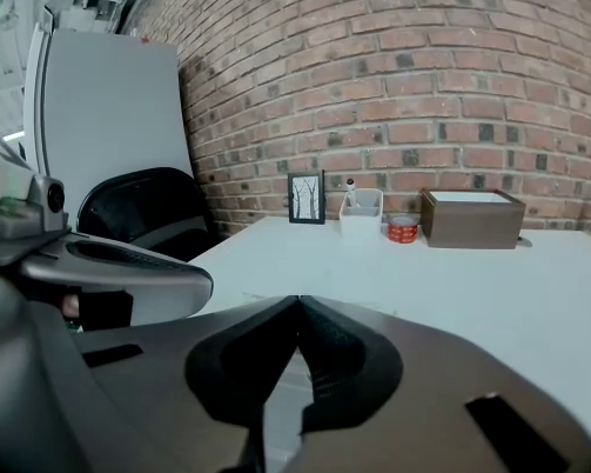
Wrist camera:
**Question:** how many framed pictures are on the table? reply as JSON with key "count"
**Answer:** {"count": 1}

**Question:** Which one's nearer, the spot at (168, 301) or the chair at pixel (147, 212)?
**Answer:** spot at (168, 301)

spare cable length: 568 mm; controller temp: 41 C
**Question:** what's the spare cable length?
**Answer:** 568 mm

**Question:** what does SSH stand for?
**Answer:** Secure Shell

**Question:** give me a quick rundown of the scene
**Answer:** A white table stands against a brick wall, with a few small items lined up near the back edge: a framed tree picture, a white container, a roll of red tape and a brown box. A black chair and a tall pale panel are on the left. Gripper parts fill the foreground, and another piece of robotic-looking hardware is at the left edge.

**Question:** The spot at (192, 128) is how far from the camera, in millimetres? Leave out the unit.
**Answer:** 627

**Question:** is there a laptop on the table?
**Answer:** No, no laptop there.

